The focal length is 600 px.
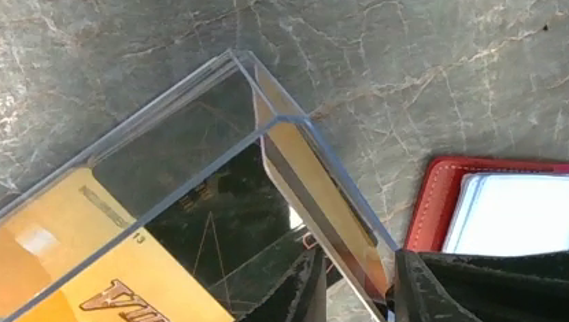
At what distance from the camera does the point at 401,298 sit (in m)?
0.116

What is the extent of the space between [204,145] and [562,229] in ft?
0.513

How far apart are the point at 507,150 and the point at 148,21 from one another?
14.2cm

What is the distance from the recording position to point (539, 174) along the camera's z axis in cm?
22.9

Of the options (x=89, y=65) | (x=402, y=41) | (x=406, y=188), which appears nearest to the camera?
(x=89, y=65)

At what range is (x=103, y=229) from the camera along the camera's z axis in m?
0.196

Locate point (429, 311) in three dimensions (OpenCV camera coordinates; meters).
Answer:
(0.025, 0.026, 0.099)

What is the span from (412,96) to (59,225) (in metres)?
0.123

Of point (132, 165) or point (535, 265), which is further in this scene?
point (132, 165)

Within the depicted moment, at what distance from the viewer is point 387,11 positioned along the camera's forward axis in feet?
0.632

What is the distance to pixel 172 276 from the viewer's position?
0.682 feet

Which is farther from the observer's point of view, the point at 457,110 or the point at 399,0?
the point at 457,110

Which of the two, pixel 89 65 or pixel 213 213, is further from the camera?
pixel 213 213

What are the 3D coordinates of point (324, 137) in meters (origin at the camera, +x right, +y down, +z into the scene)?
(0.014, -0.008, 0.207)

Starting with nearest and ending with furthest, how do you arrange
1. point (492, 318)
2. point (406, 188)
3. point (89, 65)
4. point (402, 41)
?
1. point (492, 318)
2. point (89, 65)
3. point (402, 41)
4. point (406, 188)

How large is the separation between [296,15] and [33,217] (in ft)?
0.332

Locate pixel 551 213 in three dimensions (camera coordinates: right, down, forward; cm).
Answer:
(11.2, 2.2, 23.6)

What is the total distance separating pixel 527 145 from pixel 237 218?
11.9 cm

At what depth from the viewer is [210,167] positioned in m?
0.197

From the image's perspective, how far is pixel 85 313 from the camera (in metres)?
0.207

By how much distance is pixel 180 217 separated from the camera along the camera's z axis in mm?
201

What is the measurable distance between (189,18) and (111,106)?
0.114 feet

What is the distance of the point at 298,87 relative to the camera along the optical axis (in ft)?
0.644
